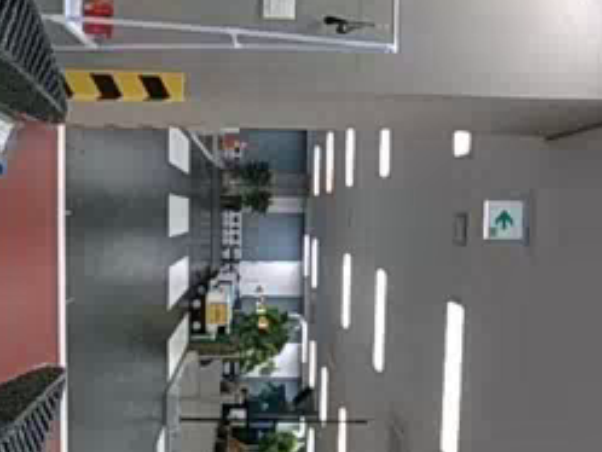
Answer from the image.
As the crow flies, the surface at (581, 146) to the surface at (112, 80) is 2.23 metres.
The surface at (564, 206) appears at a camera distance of 2.81 metres.
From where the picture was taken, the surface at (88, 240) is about 3.41 metres away.
